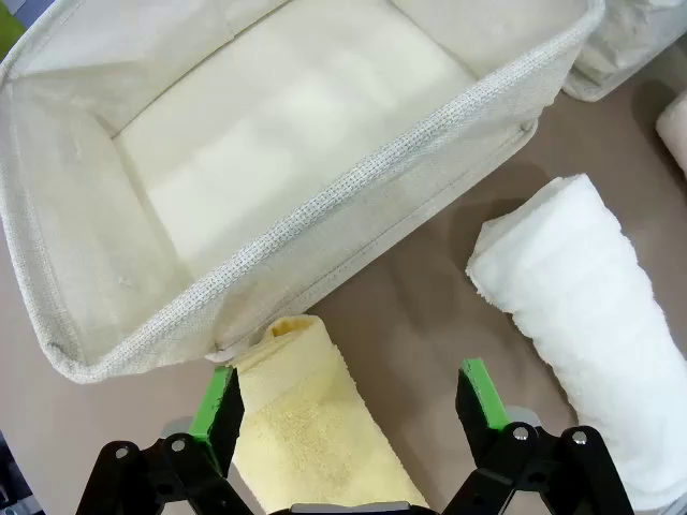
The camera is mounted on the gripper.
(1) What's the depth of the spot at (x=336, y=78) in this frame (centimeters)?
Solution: about 25.5cm
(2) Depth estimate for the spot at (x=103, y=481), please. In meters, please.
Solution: about 0.073m
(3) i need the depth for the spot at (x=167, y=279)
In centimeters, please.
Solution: about 23.3cm
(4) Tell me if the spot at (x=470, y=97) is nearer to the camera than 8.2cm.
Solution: no
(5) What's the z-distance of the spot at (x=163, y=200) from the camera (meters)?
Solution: about 0.262m
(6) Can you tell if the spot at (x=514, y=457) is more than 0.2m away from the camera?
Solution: no
